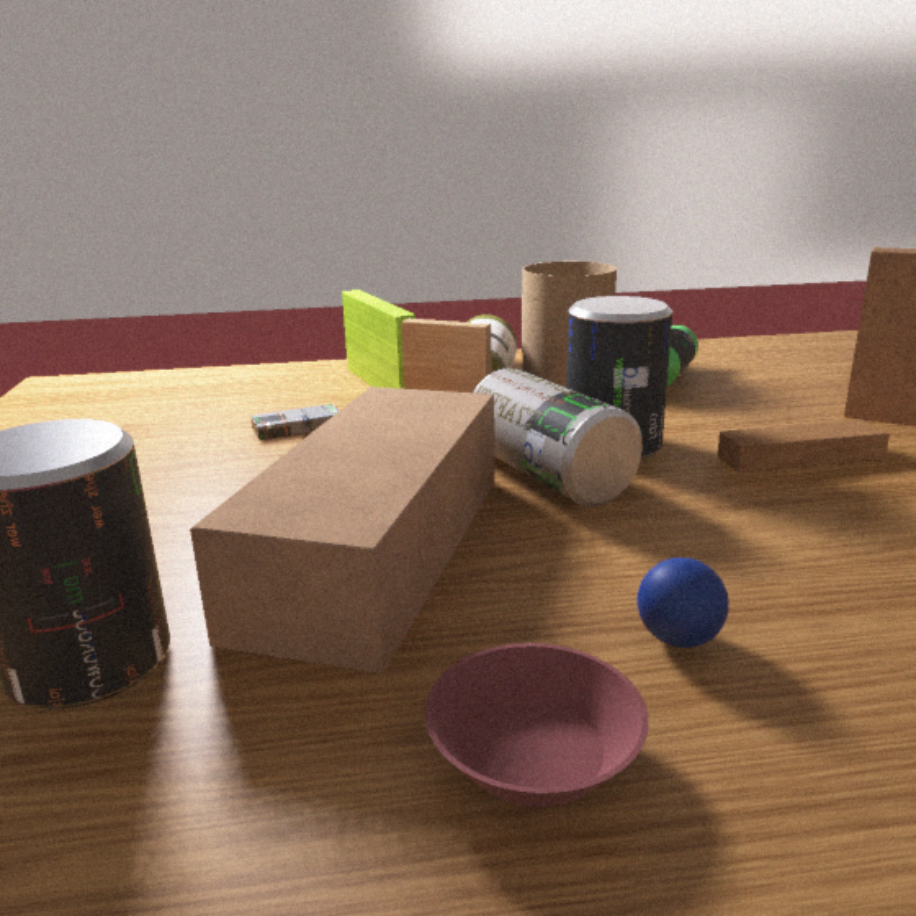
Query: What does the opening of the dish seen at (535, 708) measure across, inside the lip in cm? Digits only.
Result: 8
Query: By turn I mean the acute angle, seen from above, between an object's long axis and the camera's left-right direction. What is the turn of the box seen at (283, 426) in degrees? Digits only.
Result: 23
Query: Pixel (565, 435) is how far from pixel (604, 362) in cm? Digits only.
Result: 9
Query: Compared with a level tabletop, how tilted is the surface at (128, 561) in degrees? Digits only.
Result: 90
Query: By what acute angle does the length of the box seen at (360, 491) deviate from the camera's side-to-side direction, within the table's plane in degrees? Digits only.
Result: 74
